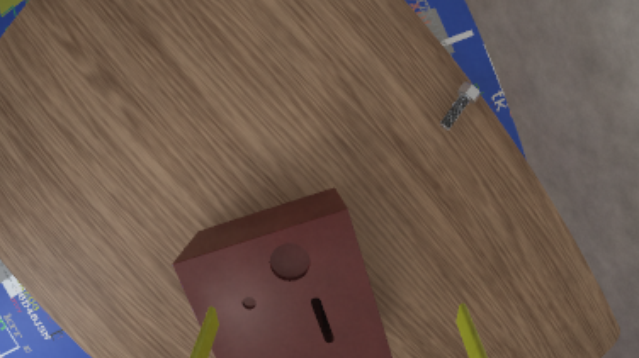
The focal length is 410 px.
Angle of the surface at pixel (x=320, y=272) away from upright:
90 deg
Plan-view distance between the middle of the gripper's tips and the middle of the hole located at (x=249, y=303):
6 cm
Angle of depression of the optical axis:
81 deg
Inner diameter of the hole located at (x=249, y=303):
1 cm
